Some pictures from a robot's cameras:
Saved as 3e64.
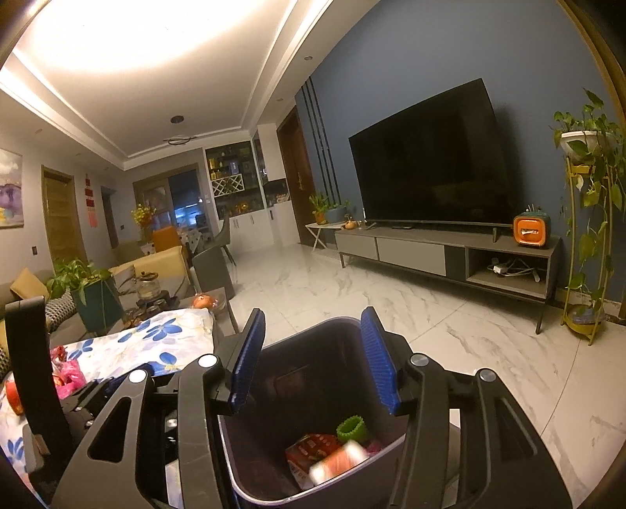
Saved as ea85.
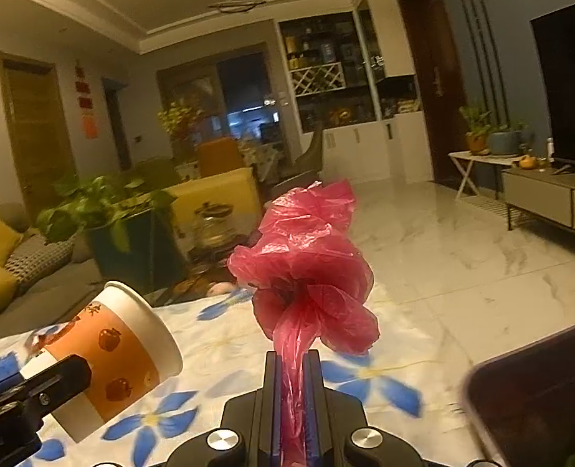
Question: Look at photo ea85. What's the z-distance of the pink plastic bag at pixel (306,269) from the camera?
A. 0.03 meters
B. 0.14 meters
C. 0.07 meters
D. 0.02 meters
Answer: B

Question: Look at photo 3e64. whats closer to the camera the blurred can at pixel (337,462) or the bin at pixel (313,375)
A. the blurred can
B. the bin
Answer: A

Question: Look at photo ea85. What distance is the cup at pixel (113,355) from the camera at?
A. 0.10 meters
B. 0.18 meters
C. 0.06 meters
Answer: B

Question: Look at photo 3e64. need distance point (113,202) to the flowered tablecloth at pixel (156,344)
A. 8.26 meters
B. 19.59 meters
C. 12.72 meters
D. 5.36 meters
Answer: D

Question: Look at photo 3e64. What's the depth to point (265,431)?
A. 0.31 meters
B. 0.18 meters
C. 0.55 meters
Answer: A

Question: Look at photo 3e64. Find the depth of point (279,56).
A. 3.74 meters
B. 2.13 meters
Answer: B

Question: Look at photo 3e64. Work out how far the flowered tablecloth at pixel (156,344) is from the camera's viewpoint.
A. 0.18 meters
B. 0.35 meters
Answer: B

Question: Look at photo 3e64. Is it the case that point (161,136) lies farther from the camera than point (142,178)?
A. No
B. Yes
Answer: A

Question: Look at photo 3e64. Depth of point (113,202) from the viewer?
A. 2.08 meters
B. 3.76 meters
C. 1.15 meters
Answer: B

